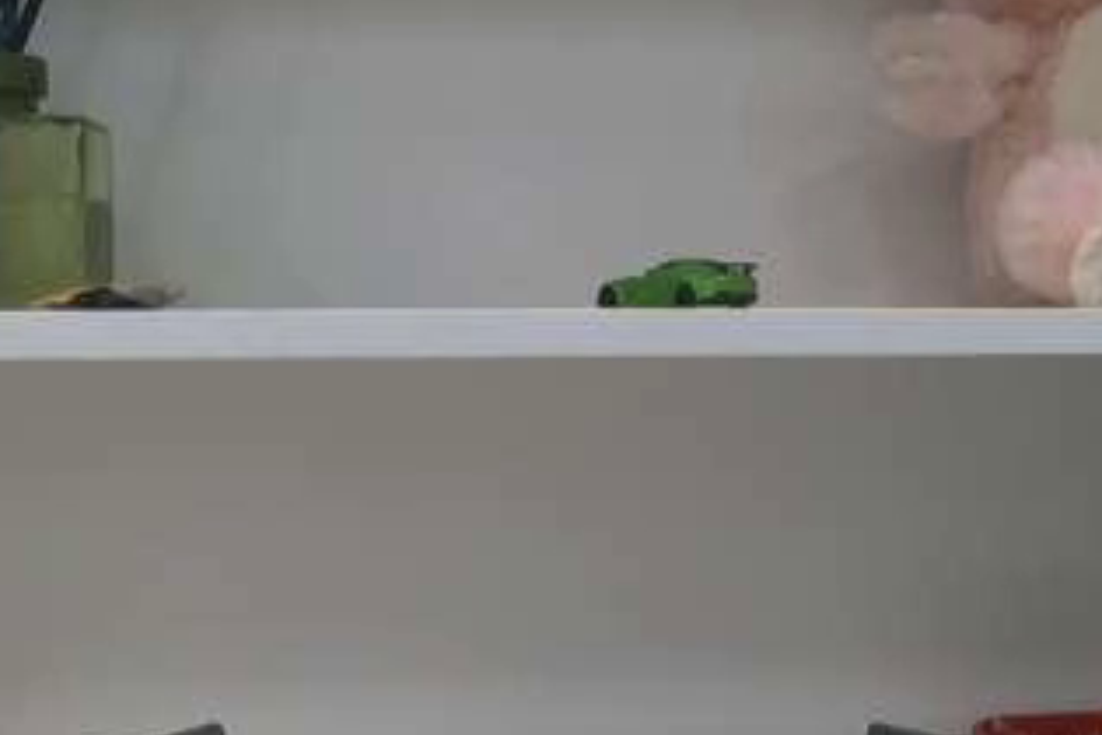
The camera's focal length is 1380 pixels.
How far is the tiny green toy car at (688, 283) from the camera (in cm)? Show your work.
Physical size ≈ 7.6 cm
Edge pixels: (603, 283), (757, 283)
Apparent size = 757 − 603 = 154 px
Depth = focal length × physical size ÷ apparent size = 1380 × 7.6 ÷ 154 = 68.1 cm
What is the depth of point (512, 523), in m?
0.78
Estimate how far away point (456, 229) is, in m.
0.76
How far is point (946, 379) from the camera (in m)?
0.79
